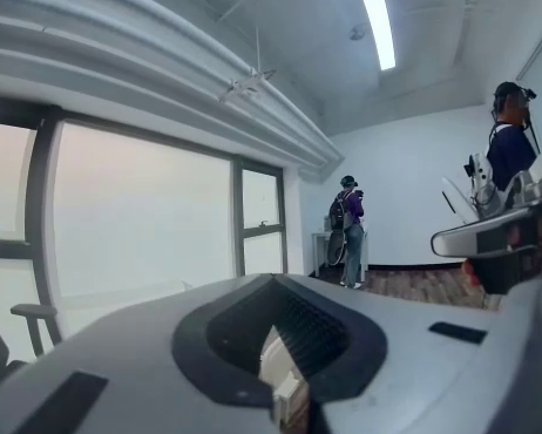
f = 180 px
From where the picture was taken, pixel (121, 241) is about 1.1 meters away.
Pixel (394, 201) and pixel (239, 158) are 2.6 meters apart.
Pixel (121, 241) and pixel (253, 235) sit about 1.4 meters from each other.
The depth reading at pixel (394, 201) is 2.6 meters.
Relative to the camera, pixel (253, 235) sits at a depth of 2.2 meters.
